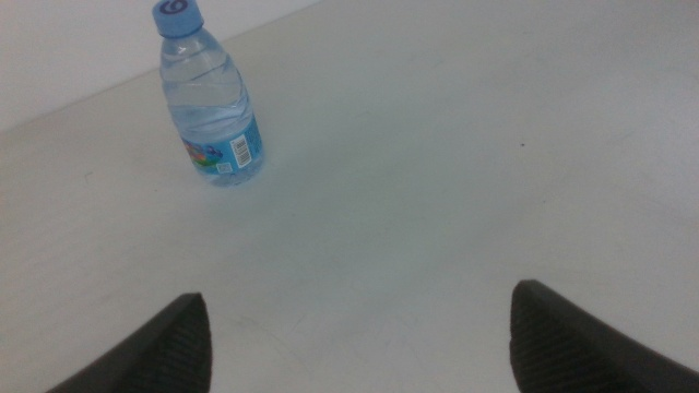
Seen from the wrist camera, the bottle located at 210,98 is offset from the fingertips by 0.112 m to the left.
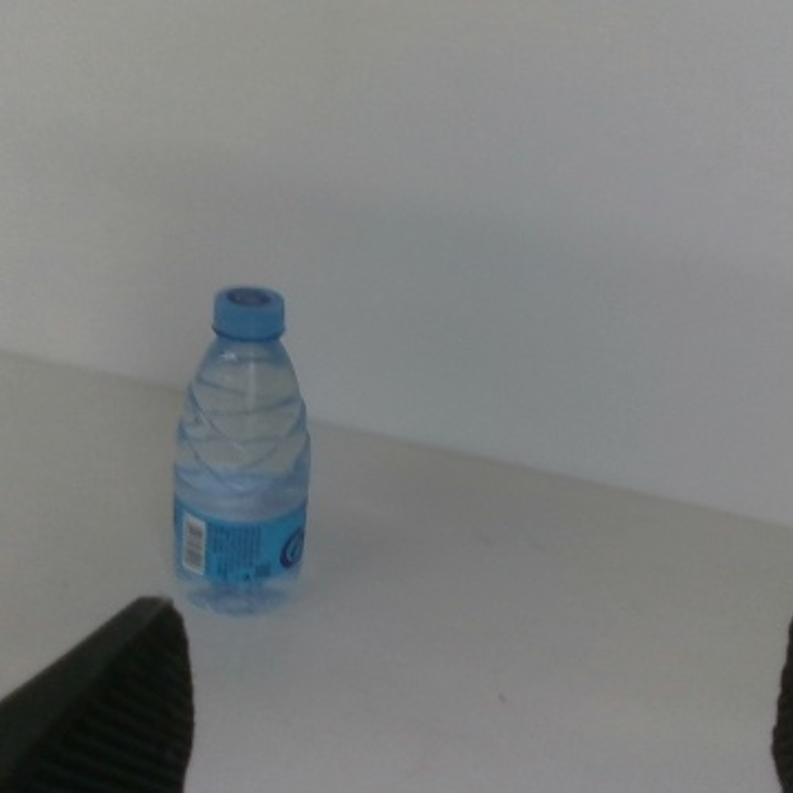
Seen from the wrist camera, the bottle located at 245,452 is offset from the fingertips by 0.098 m to the left.
